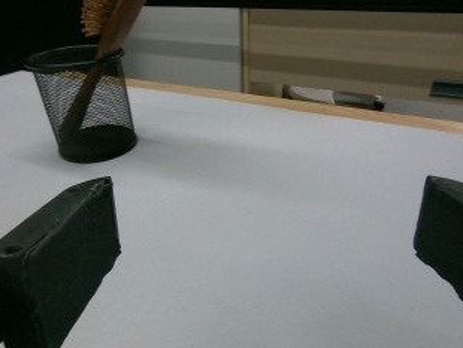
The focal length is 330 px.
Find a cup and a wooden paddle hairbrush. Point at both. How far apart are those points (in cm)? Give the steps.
Cup: at (82, 88), depth ≈ 29.0 cm
Wooden paddle hairbrush: at (112, 6), depth ≈ 27.1 cm
Gap in the image plane ≈ 7.3 cm
Depth gap = 29.0 - 27.1 = 1.9 cm
Total distance = √(gap in the image plane² + depth gap²) = √(7.3² + 1.9²) = 7.5 cm
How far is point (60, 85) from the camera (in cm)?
28.3
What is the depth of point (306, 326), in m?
0.169
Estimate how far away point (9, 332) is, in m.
0.061
